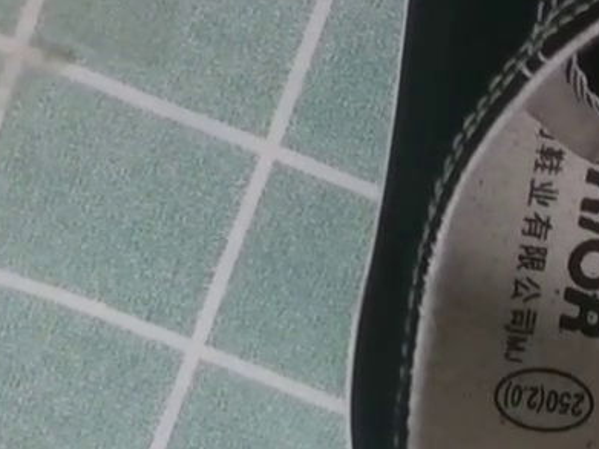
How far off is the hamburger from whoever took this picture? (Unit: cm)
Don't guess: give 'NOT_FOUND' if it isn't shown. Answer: NOT_FOUND
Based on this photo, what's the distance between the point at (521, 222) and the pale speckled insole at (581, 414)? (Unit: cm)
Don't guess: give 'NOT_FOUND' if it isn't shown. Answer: roughly 3.5 cm
